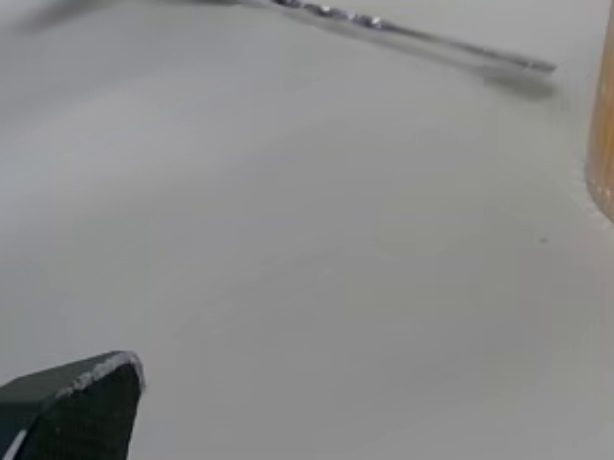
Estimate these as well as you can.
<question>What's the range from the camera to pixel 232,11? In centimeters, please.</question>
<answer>Around 35.8cm.</answer>
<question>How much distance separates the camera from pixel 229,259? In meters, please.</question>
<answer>0.265m or so.</answer>
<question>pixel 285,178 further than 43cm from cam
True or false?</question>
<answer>False.</answer>
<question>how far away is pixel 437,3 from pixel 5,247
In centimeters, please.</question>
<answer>Around 19.4cm, point to point.</answer>
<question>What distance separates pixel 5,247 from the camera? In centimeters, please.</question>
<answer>About 27.9cm from the camera.</answer>
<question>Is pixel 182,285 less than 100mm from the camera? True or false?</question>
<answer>False.</answer>
